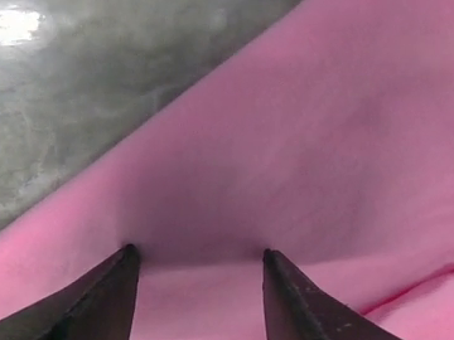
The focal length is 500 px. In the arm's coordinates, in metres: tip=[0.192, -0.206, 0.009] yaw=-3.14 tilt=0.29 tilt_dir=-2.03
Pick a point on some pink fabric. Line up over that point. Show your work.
Pink fabric: at (415, 136)
Going straight down, the gripper lands at: (196, 257)
Gap right in the image ≈ 0.058 m
Gap up in the image ≈ 0.039 m
Image right, in the arm's axes = (cos(yaw), sin(yaw)) = (cos(-3.14), sin(-3.14)) = (-1.000, -0.002)
Image up, in the arm's axes = (-sin(yaw), cos(yaw)) = (0.002, -1.000)
Move = gap right × image right + gap up × image up = 0.058 × (-1.000, -0.002) + 0.039 × (0.002, -1.000) = (-0.058, -0.039) m
New position = tip + move = (0.192, -0.206) + (-0.058, -0.039) = (0.134, -0.245) m
Distance to move = √((-0.058)² + (-0.039)²) = 0.070 m
Lined up before moving (within 0.02 m)? 0.070 ≥ 0.02, so no
